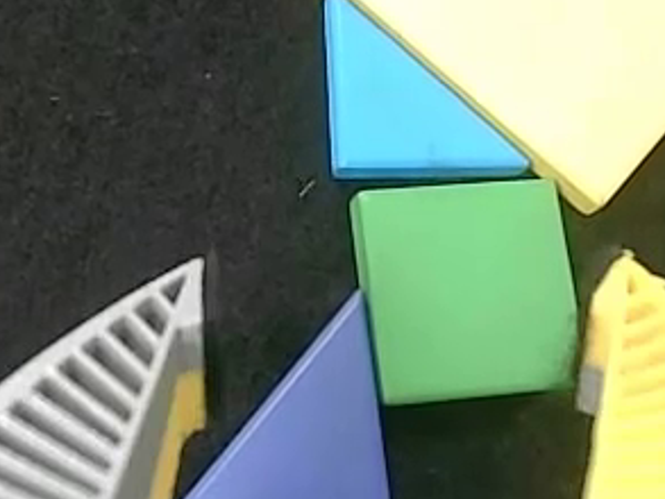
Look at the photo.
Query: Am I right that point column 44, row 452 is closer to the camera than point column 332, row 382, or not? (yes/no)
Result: yes
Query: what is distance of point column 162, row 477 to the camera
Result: 11 cm
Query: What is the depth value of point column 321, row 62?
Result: 19 cm
